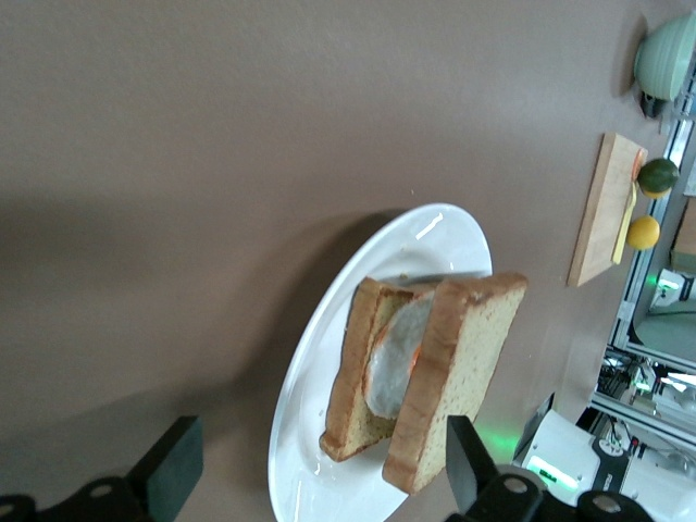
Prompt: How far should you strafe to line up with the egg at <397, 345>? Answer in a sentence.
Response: For the fingers to line up with the egg at <397, 345>, the hand should shift 1.4 inches to the right.

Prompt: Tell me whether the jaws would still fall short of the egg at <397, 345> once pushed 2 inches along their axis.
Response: Yes

